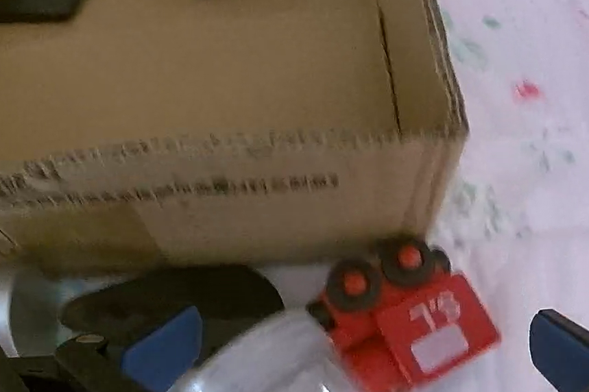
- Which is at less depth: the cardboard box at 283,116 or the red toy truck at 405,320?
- That would be the red toy truck.
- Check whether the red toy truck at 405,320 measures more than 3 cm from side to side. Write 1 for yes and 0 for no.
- 1
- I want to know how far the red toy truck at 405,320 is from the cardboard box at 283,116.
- Just about 103 mm.
